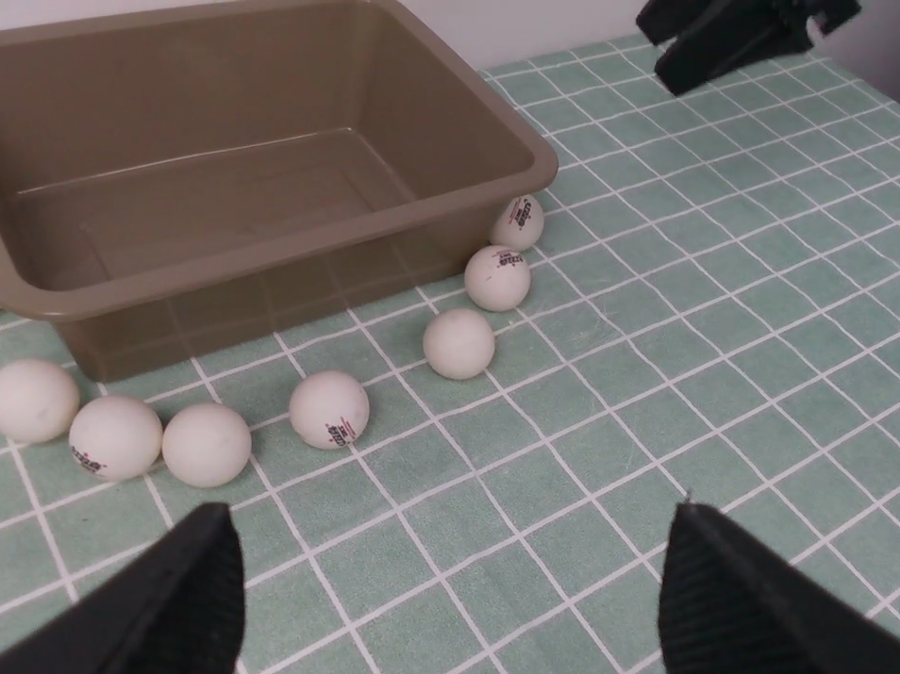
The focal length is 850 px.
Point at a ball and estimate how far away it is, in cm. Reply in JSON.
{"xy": [329, 402], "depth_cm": 42.2}
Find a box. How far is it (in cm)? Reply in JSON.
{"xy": [228, 166], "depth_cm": 59.0}
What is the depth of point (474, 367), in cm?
47.2
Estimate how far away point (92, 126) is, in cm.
54.1
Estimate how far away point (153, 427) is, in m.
0.401
